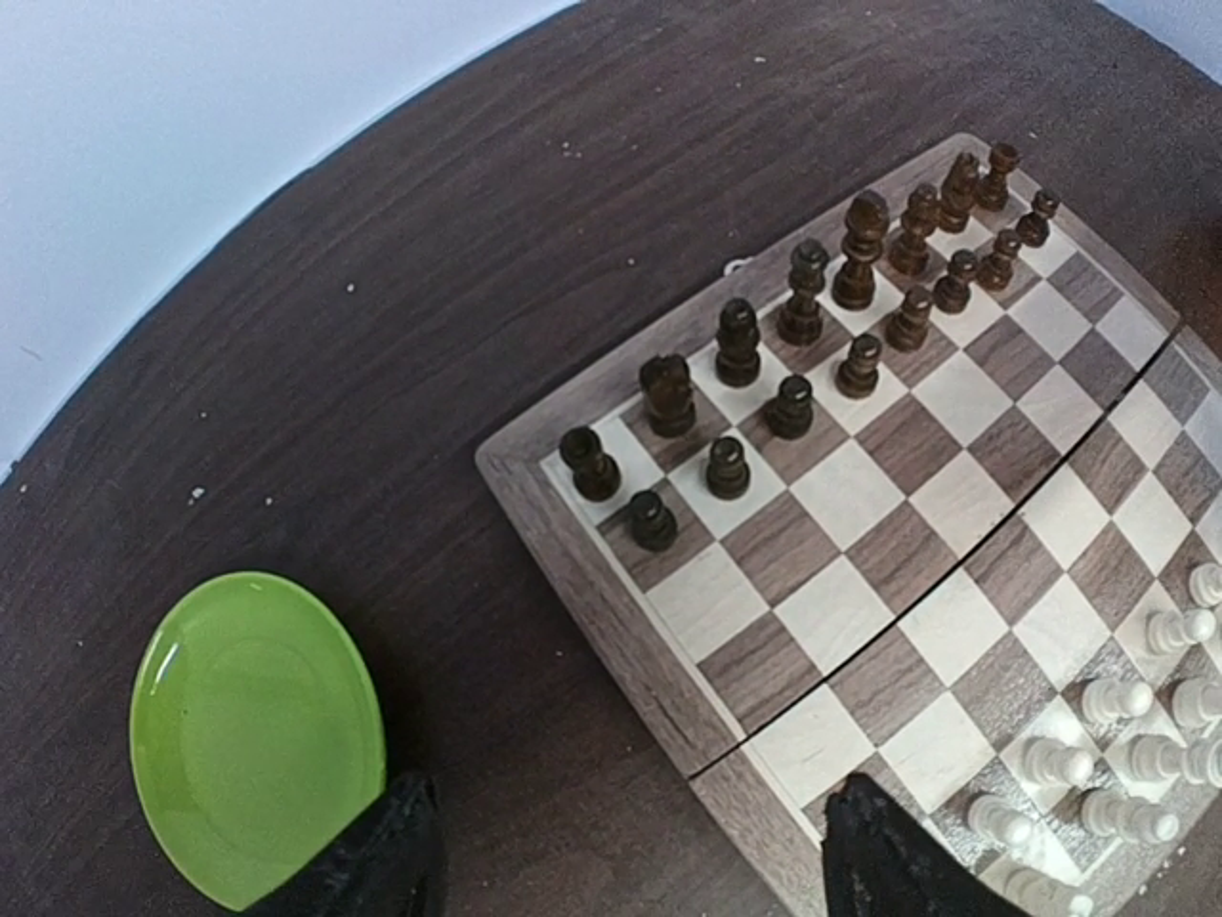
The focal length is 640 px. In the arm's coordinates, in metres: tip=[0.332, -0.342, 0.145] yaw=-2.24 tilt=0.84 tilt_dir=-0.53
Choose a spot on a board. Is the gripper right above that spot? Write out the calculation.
Board: at (787, 583)
Going straight down, the gripper lands at: (684, 773)
Offset right in the image ~ 0.035 m
Offset up in the image ~ 0.060 m
Image right, in the arm's axes = (cos(yaw), sin(yaw)) = (cos(-2.24), sin(-2.24)) = (-0.620, -0.784)
Image up, in the arm's axes = (-sin(yaw), cos(yaw)) = (0.784, -0.620)
Move = offset right * image right + offset up * image up = 0.035 * (-0.620, -0.784) + 0.060 * (0.784, -0.620) = (0.025, -0.065) m
New position = tip + move = (0.332, -0.342) + (0.025, -0.065) = (0.357, -0.407) m
Length of the move = sqrt(0.025**2 + (-0.065)**2) = 0.070 m
Lined up (within 0.02 m)? 0.070 >= 0.02, so no
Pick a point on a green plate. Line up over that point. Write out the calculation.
Green plate: at (256, 721)
Going straight down, the gripper lands at: (684, 773)
Offset right in the image ~ -0.185 m
Offset up in the image ~ 0.005 m
Image right, in the arm's axes = (cos(yaw), sin(yaw)) = (cos(-2.24), sin(-2.24)) = (-0.620, -0.784)
Image up, in the arm's axes = (-sin(yaw), cos(yaw)) = (0.784, -0.620)
Move = offset right * image right + offset up * image up = -0.185 * (-0.620, -0.784) + 0.005 * (0.784, -0.620) = (0.119, 0.142) m
New position = tip + move = (0.332, -0.342) + (0.119, 0.142) = (0.451, -0.200) m
Length of the move = sqrt(0.119**2 + 0.142**2) = 0.185 m
Lined up before moving (within 0.02 m)? 0.185 >= 0.02, so no
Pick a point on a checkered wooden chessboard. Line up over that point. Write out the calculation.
Checkered wooden chessboard: at (787, 648)
Going straight down, the gripper lands at: (684, 773)
Offset right in the image ~ 0.034 m
Offset up in the image ~ 0.039 m
Image right, in the arm's axes = (cos(yaw), sin(yaw)) = (cos(-2.24), sin(-2.24)) = (-0.620, -0.784)
Image up, in the arm's axes = (-sin(yaw), cos(yaw)) = (0.784, -0.620)
Move = offset right * image right + offset up * image up = 0.034 * (-0.620, -0.784) + 0.039 * (0.784, -0.620) = (0.009, -0.051) m
New position = tip + move = (0.332, -0.342) + (0.009, -0.051) = (0.341, -0.393) m
Length of the move = sqrt(0.009**2 + (-0.051)**2) = 0.052 m
Lined up before moving (within 0.02 m)? 0.052 >= 0.02, so no
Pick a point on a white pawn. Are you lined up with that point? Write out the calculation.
White pawn: at (1110, 698)
Going straight down, the gripper lands at: (684, 773)
Offset right in the image ~ 0.142 m
Offset up in the image ~ 0.009 m
Image right, in the arm's axes = (cos(yaw), sin(yaw)) = (cos(-2.24), sin(-2.24)) = (-0.620, -0.784)
Image up, in the arm's axes = (-sin(yaw), cos(yaw)) = (0.784, -0.620)
Move = offset right * image right + offset up * image up = 0.142 * (-0.620, -0.784) + 0.009 * (0.784, -0.620) = (-0.081, -0.117) m
New position = tip + move = (0.332, -0.342) + (-0.081, -0.117) = (0.251, -0.459) m
Length of the move = sqrt((-0.081)**2 + (-0.117)**2) = 0.142 m
Lined up (within 0.02 m)? 0.142 >= 0.02, so no
